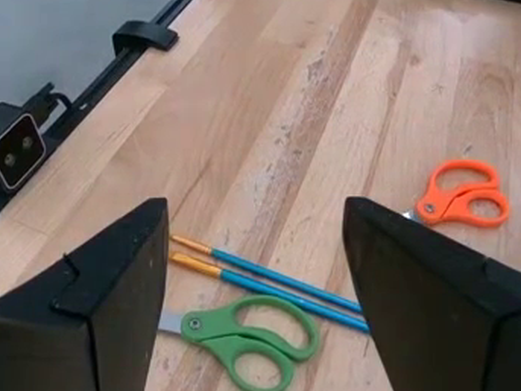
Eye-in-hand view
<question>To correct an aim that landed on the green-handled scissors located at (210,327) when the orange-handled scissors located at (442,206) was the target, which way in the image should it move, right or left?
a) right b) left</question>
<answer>a</answer>
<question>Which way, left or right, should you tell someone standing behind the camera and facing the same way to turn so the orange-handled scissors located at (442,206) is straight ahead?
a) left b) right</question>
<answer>b</answer>
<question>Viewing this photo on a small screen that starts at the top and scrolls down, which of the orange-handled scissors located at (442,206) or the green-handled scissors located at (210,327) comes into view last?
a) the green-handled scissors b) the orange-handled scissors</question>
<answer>a</answer>
